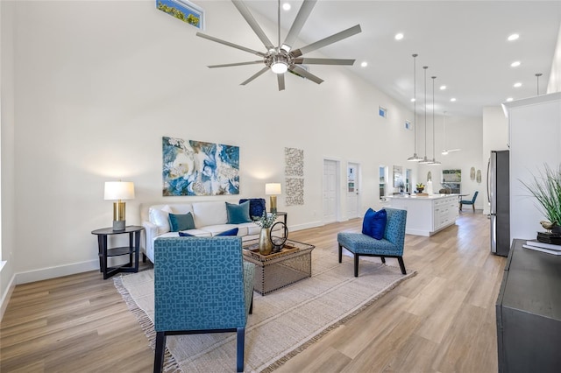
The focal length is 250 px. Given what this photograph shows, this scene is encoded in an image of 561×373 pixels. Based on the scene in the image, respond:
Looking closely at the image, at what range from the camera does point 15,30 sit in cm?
305

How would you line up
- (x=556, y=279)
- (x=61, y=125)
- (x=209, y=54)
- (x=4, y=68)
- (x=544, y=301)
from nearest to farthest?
(x=544, y=301) < (x=556, y=279) < (x=4, y=68) < (x=61, y=125) < (x=209, y=54)

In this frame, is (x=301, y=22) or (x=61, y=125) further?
(x=61, y=125)

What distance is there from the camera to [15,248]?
3.03m

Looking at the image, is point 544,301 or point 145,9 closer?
point 544,301

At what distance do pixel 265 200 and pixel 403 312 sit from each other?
3.58 m

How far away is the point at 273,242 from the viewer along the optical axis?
3.00 meters

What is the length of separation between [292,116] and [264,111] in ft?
3.11

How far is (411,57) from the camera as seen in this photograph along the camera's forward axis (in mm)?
6973

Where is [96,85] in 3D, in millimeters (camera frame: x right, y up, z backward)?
(-2704, 1491, -3611)

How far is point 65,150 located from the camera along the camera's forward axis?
3.37 metres

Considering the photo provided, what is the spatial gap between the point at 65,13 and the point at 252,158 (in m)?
3.64

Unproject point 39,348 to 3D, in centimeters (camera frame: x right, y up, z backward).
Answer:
(-184, -123, -187)

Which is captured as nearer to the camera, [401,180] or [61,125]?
[61,125]

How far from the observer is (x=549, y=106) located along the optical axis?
310 cm

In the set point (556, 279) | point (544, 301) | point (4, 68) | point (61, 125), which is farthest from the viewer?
point (61, 125)

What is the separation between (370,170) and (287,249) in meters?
7.32

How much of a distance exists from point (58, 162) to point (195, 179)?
193 cm

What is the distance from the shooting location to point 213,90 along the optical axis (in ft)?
16.1

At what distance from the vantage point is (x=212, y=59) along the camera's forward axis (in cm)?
488

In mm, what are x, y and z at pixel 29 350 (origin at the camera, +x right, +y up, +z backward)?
(-1876, -1228, -1832)

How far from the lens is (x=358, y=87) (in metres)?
8.80

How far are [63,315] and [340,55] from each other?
8170 mm
